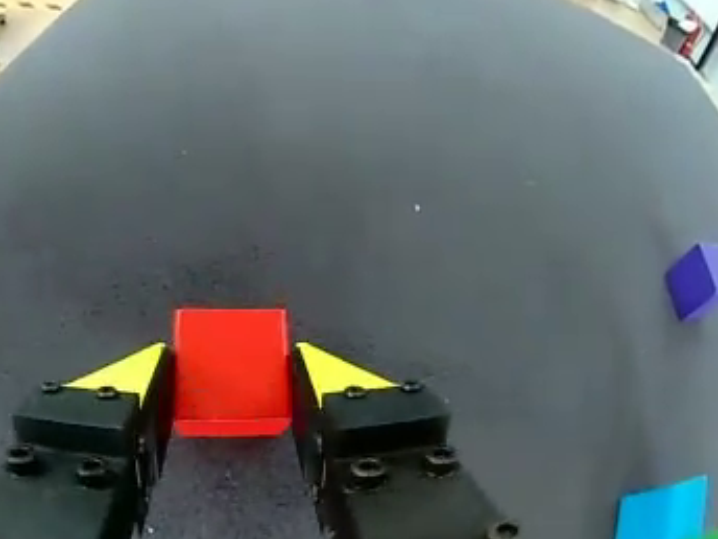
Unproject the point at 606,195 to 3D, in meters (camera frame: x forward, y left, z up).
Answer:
(0.226, -0.146, 0.034)

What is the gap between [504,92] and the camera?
250mm

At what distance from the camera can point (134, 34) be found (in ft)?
0.66

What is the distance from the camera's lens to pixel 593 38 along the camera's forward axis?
0.36 metres

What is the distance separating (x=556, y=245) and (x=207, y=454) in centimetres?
16.8

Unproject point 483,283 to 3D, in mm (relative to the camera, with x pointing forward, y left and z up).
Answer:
(173, -50, -7)

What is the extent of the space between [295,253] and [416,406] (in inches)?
3.68

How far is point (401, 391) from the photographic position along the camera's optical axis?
8.1 centimetres

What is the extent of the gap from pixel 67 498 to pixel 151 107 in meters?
0.18

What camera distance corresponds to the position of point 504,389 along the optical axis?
6.00 inches

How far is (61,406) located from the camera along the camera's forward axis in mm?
60

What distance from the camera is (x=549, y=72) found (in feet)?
0.93

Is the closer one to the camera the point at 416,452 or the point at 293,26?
the point at 416,452

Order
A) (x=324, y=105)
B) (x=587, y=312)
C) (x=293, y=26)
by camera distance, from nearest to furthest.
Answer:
(x=587, y=312) → (x=324, y=105) → (x=293, y=26)

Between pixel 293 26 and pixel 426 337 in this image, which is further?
pixel 293 26

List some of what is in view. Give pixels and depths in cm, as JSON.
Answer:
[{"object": "red cube", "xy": [232, 370], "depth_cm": 10.4}]

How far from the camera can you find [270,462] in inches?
4.77

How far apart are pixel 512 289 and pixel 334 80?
0.14m
